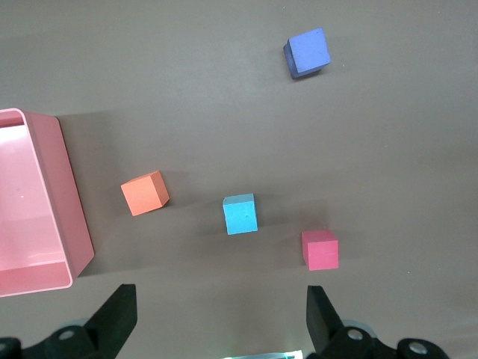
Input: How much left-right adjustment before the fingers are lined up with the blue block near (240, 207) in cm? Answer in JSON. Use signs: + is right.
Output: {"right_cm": 0.7}
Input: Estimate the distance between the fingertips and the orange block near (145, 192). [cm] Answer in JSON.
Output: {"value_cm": 40.6}
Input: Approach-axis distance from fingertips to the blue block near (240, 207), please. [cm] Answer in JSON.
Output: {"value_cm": 37.1}
